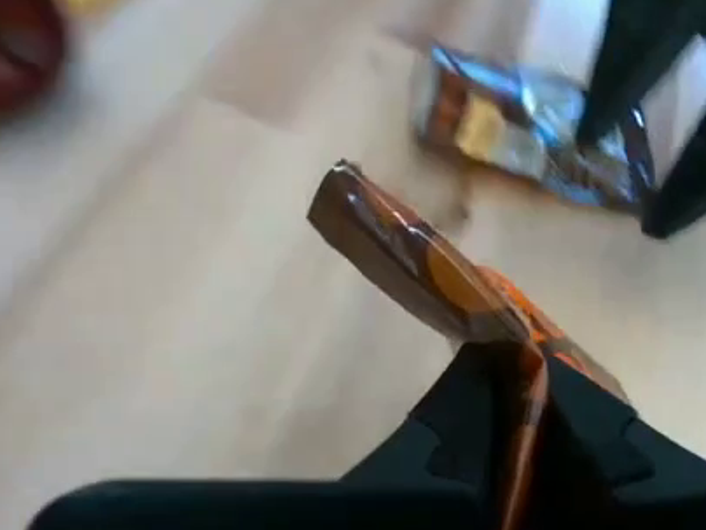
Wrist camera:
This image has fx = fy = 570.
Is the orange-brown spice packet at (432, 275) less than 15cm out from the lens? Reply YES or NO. YES.
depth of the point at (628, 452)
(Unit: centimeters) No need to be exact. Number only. 6
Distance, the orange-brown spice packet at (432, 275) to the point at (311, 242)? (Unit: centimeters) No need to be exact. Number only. 14
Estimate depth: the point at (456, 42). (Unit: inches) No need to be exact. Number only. 12
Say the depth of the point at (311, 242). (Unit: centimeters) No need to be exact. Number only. 23
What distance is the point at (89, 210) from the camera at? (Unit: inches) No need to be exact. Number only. 9
